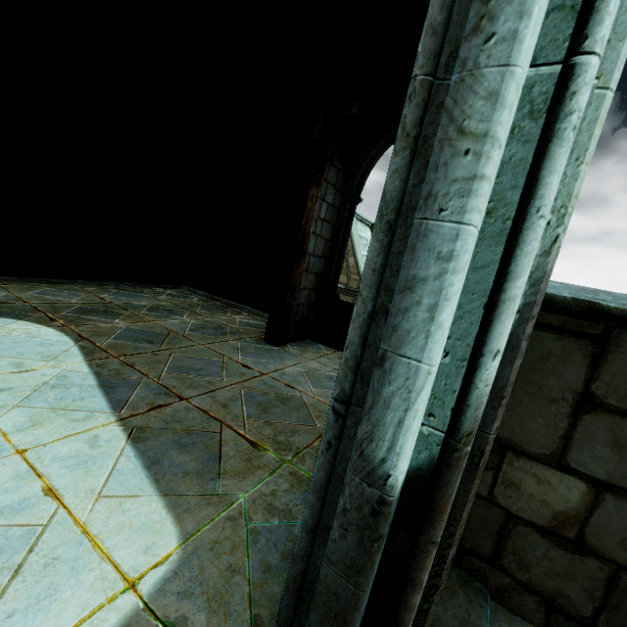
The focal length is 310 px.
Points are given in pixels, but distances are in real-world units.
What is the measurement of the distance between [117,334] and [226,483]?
3115mm

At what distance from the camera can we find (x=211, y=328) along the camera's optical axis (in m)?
5.50

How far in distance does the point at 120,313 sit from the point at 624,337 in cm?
592

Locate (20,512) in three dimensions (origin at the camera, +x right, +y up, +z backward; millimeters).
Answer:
(-1465, -996, -1565)

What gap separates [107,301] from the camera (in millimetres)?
5746

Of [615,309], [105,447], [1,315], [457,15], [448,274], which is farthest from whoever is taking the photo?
[1,315]

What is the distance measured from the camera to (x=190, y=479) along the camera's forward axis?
2.02 meters

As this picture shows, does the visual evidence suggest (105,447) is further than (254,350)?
No

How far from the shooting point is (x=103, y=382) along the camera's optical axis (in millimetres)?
2949

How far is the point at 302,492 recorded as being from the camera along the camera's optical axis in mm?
2135

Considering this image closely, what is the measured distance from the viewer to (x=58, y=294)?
5473mm

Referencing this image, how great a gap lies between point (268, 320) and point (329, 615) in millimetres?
4644

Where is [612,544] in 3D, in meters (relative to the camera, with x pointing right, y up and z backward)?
(1.35, -1.04, -1.42)

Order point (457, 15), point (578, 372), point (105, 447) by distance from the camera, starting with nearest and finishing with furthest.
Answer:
point (457, 15) < point (578, 372) < point (105, 447)

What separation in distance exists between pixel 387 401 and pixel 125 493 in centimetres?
180

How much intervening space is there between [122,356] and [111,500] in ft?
7.26

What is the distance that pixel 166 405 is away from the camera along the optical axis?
2.81 meters

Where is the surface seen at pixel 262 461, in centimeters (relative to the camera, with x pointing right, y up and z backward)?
(-39, -111, -235)

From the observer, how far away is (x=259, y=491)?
206cm

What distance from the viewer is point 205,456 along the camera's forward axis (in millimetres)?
2271

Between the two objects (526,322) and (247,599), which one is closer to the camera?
(526,322)

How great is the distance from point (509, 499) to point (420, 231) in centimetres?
160

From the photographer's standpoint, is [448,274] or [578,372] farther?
[578,372]
